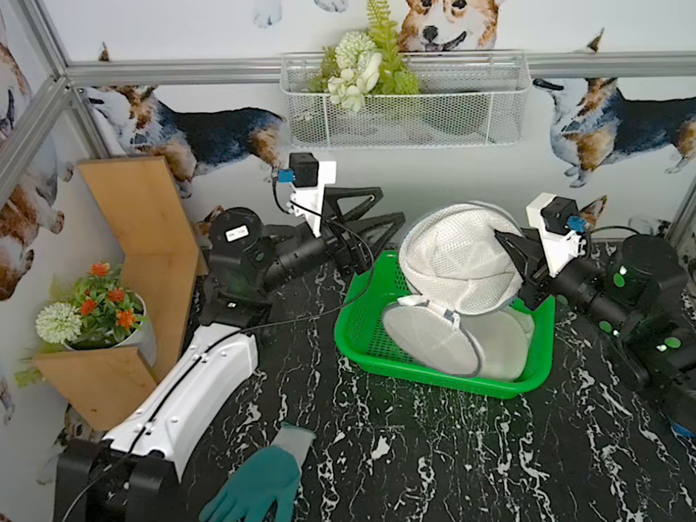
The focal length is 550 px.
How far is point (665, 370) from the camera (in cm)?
55.2
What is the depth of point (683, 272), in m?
0.544
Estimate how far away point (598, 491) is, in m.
0.891
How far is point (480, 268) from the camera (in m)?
0.713
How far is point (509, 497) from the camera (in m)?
0.886
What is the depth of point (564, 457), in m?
0.926
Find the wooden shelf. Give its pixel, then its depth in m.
(145, 211), 1.050 m
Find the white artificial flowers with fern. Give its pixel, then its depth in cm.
(360, 65), 80.6 cm
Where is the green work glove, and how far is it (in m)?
(264, 476), 0.911 m
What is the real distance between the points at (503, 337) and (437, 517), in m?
0.336
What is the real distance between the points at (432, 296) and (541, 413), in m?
0.407
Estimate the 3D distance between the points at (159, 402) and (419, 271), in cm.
32.9
